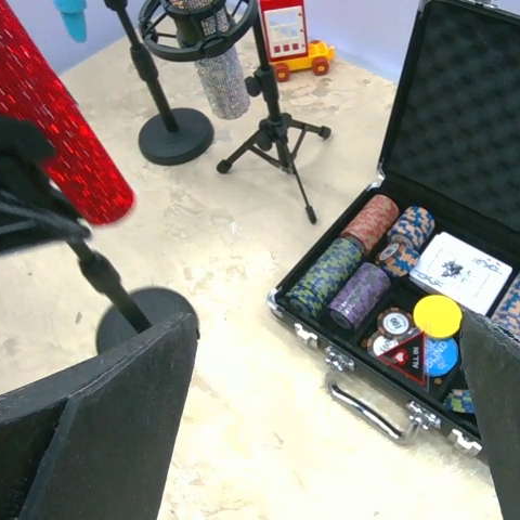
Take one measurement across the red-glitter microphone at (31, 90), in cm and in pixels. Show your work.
Physical size ≈ 3.8 cm
Opposite edges: (4, 114), (54, 72)
Size in the image = sqrt((54 - 4)^2 + (114 - 72)^2) = 65 px
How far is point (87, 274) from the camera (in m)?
0.401
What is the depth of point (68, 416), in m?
0.078
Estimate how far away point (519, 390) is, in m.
0.104
